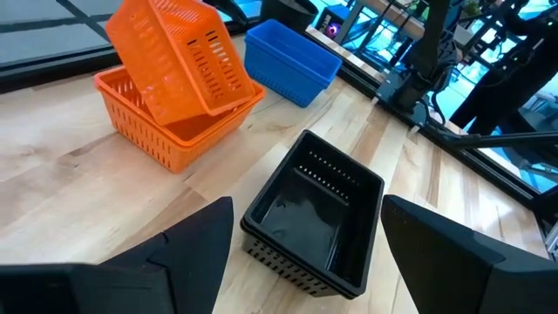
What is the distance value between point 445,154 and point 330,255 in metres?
0.452

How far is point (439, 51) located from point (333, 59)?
0.203 metres

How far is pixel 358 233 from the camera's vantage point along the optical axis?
0.947 ft

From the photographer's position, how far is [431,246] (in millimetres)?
77

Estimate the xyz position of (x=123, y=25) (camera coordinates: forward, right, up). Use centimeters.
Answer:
(22.0, -12.4, 10.5)

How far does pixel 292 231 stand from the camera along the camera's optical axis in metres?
0.302

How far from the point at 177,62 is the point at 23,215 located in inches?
6.64

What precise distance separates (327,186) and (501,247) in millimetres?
293

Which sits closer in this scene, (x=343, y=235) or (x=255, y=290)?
(x=255, y=290)

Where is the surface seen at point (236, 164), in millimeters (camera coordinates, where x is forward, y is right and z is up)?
(343, -54, -5)

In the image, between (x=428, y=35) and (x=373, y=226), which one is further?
(x=428, y=35)

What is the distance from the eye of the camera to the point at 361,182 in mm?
341

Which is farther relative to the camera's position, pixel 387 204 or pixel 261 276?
pixel 261 276

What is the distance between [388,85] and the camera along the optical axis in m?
0.669

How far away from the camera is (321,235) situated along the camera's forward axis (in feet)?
1.029

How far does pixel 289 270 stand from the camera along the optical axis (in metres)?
0.248

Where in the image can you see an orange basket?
(174, 52)

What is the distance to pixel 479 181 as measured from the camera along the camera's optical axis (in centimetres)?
59.5
